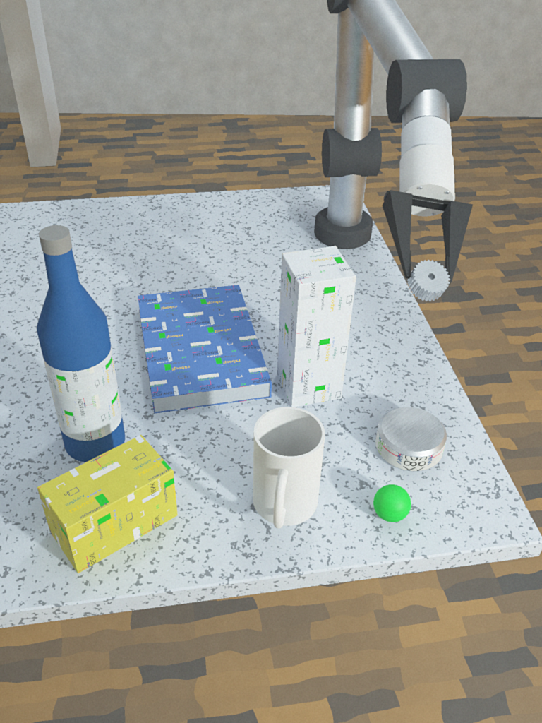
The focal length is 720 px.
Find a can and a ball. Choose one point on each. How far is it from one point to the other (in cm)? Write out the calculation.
Can: at (411, 438), depth ≈ 88.1 cm
Ball: at (392, 503), depth ≈ 80.2 cm
Gap across the image ≈ 7.3 cm
Depth gap = 88.1 − 80.2 = 7.9 cm
Straight-line distance = √(gap across the image² + depth gap²) = √(7.3² + 7.9²) = 10.8 cm
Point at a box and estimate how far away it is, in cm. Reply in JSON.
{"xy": [314, 324], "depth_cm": 88.2}
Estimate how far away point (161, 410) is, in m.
0.955
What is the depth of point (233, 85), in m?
3.577
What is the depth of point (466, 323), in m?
2.391
